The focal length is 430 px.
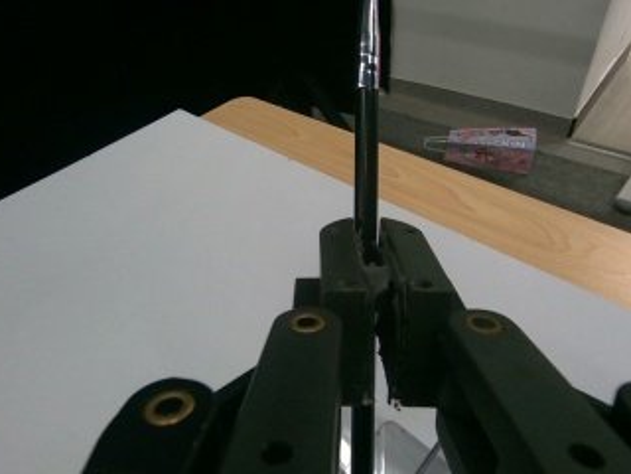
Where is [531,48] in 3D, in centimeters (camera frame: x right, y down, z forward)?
(73.3, -63.9, 142.4)

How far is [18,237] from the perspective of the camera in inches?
15.36

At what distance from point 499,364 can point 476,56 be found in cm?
173.8

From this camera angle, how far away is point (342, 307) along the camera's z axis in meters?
0.079

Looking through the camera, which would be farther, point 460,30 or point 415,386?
point 460,30

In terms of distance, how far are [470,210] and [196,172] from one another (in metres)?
0.268

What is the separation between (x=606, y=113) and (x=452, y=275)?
1.705m

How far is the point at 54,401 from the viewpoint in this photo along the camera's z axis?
269mm

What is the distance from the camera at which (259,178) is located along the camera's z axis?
1.367 ft

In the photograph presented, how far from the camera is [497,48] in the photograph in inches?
58.83

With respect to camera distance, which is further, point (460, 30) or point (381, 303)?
point (460, 30)

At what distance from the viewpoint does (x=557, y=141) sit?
1.501 metres

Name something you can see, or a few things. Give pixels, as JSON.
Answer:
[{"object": "slim black pen", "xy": [365, 119]}]

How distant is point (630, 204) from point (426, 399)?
4.719 feet

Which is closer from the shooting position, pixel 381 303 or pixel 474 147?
pixel 381 303

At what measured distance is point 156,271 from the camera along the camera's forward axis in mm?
342

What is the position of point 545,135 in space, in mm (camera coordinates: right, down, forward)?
(838, -370, 1533)

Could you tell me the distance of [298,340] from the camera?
0.067 metres
